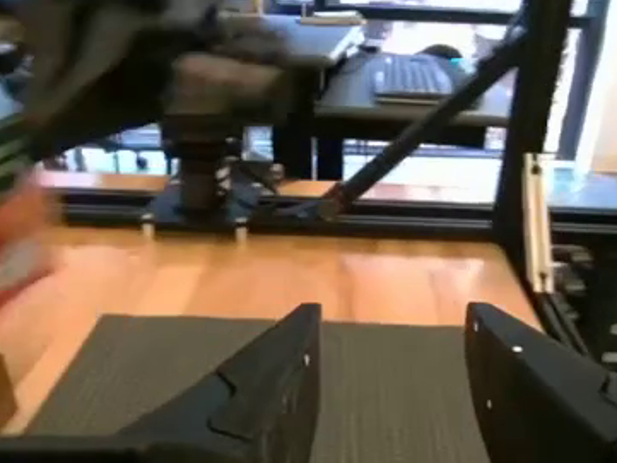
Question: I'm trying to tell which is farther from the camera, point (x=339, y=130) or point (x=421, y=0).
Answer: point (x=421, y=0)

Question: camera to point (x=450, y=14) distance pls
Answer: 3.086 m.

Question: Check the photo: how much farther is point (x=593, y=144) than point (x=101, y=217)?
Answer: Point (x=593, y=144) is 2.109 m farther back.

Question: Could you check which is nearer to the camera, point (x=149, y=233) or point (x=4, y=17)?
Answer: Point (x=4, y=17) is in front.

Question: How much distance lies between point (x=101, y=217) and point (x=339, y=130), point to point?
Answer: I'd say 0.453 m.

